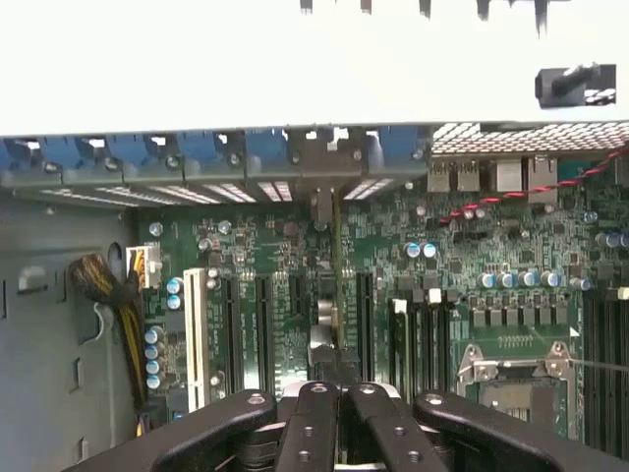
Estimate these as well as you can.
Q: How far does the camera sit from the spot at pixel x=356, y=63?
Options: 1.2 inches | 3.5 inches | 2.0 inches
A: 3.5 inches
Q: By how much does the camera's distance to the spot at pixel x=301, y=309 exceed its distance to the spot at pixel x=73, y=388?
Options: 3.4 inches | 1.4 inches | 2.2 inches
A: 2.2 inches
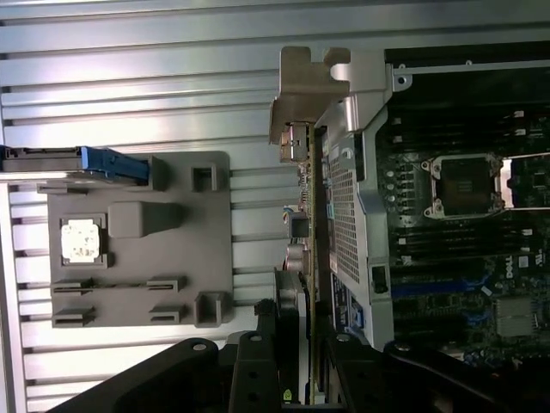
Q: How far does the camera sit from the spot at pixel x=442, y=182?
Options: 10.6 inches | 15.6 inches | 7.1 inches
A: 15.6 inches
